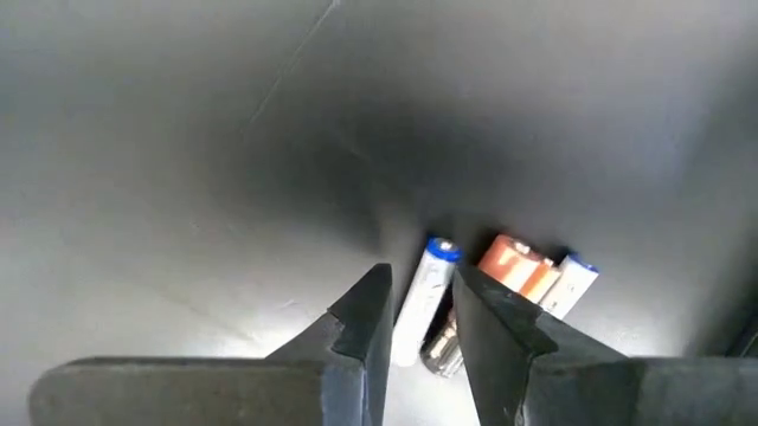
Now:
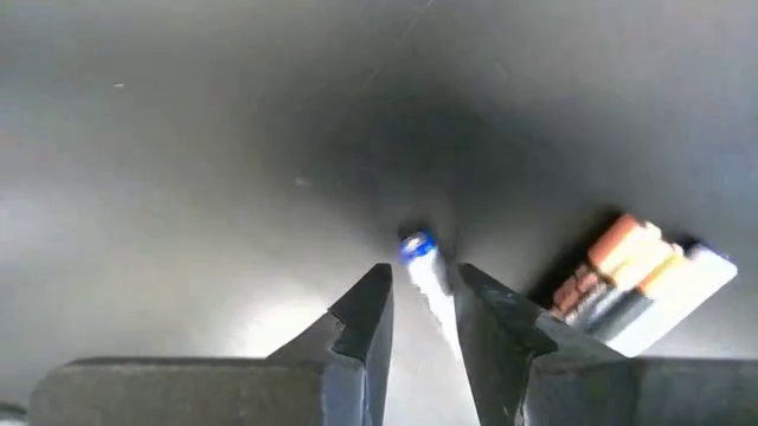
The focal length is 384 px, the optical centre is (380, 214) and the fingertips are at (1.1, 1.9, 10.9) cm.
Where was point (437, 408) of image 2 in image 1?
out of view
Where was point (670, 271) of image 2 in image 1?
[544, 282]
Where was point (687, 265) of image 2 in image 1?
[557, 275]
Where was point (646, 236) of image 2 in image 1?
[517, 253]
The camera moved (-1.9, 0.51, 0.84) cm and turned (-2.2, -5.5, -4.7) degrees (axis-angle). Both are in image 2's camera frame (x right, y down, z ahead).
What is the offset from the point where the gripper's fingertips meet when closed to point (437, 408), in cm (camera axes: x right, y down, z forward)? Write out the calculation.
Same point in image 1: out of view, so can't triangulate
Estimated depth ≈ 15.0 cm
Right of the camera = (x - centre x) · depth / focal length = (437 - 380) · 15.0 / 384 = 2.2 cm
Down from the camera = (y - centre y) · depth / focal length = (408 - 214) · 15.0 / 384 = 7.6 cm
From the fingertips = (right, down, depth) - fingertips = (2.2, 7.6, 15.0) - (1.1, 1.9, 10.9) = (1.1, 5.7, 4.1) cm
Between the fingers? no
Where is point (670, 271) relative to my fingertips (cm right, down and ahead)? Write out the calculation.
Same point in image 1: (544, 282)
Lens distortion: small
Corrected for the turn = (544, 282) rotated by (2.2, 5.5, 4.7) degrees = (582, 285)
Disparity in x = 582 - 670 = -88 px
Pixels from centre = 582 - 380 = 202 px
Depth = (focal length · move right - pixels from centre · move ahead) / disparity = (384 · (-1.9) - 202 · 0.84) / (-88) = (-729.6 - 169.68) / (-88) = -899.28 / (-88) = 10.2 cm
Right of the camera = (x - centre x) · depth / focal length = (670 - 380) · 10.2 / 384 = 7.7 cm
Down from the camera = (y - centre y) · depth / focal length = (271 - 214) · 10.2 / 384 = 1.5 cm
From the fingertips = (right, down, depth) - fingertips = (7.7, 1.5, 10.2) - (1.1, 1.9, 10.9) = (6.6, -0.4, -0.7) cm
Between the fingers? no
